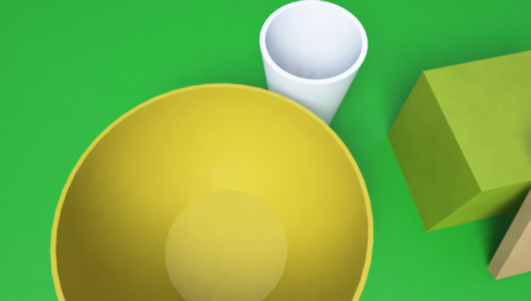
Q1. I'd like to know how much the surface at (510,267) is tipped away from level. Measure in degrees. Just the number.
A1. 69

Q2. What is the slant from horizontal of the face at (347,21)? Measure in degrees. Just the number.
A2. 83

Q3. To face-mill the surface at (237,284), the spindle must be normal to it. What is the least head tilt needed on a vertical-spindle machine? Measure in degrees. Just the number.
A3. 0

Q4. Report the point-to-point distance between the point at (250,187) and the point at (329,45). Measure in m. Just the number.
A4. 0.115

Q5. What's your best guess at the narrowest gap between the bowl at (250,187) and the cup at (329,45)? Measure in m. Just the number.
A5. 0.008

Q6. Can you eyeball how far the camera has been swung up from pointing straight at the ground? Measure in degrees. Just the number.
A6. 26

